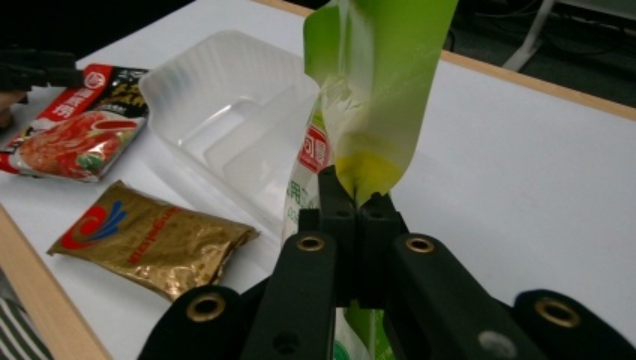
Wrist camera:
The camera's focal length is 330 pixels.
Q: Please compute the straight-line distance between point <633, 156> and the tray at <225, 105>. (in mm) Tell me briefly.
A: Looks like 459 millimetres.
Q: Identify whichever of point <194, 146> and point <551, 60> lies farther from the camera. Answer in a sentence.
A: Point <551, 60>, it's more distant.
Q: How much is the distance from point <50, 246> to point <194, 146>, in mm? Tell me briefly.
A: Roughly 175 millimetres.
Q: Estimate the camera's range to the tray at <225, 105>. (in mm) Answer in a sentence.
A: The tray at <225, 105> sits about 428 millimetres away.
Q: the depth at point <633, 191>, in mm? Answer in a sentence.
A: Point <633, 191> sits about 306 millimetres away.
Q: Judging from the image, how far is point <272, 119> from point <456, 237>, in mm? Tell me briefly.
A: Somewhere around 212 millimetres.
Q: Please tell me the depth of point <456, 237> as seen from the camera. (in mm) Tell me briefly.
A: Looks like 293 millimetres.
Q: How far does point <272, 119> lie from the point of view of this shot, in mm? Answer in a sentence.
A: Its depth is about 337 millimetres.
